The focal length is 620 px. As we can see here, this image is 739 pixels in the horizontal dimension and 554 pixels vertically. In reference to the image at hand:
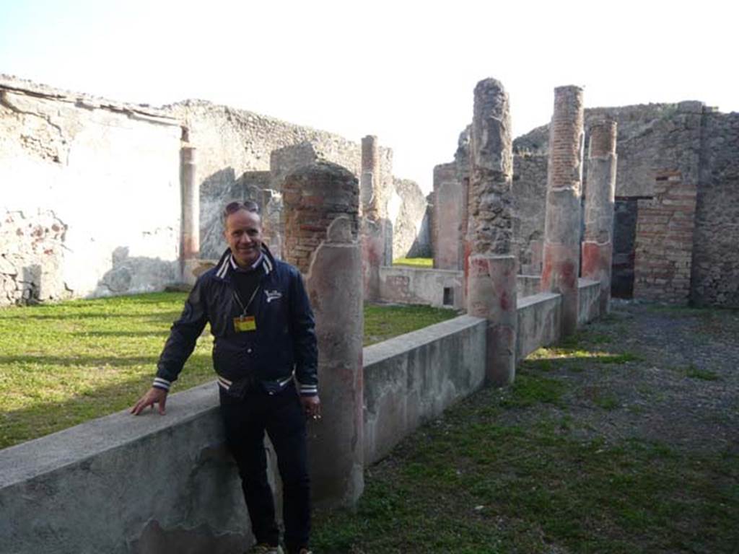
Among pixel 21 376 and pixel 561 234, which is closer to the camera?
pixel 21 376

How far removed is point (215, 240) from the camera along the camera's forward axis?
1784 cm

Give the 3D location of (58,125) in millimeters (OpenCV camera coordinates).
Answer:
(-5862, -2860, 11695)

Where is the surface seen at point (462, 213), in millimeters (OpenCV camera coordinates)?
(2414, -1631, 16047)

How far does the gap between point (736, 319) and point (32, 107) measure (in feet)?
44.5

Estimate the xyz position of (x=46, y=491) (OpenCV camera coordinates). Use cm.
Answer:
(-110, 73, 212)

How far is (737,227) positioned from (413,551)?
514 inches

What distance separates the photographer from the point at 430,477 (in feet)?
13.5

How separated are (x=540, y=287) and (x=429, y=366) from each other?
20.7ft

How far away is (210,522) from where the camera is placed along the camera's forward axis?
2859 millimetres

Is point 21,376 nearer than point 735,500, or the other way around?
point 735,500

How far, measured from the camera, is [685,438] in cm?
499

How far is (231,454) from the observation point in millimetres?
3004

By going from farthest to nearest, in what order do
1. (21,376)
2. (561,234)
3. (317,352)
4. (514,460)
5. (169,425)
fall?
1. (561,234)
2. (21,376)
3. (514,460)
4. (317,352)
5. (169,425)

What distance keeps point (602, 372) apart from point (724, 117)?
9507mm

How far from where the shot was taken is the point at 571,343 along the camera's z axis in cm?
887

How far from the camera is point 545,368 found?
726 cm

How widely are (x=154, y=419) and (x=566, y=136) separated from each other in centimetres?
811

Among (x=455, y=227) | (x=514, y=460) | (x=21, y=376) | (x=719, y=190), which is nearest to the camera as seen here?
(x=514, y=460)

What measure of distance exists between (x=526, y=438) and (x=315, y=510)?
2096mm

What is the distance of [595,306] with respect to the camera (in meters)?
11.2

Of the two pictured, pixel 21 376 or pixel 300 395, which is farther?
pixel 21 376

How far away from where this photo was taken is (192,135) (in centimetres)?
1628
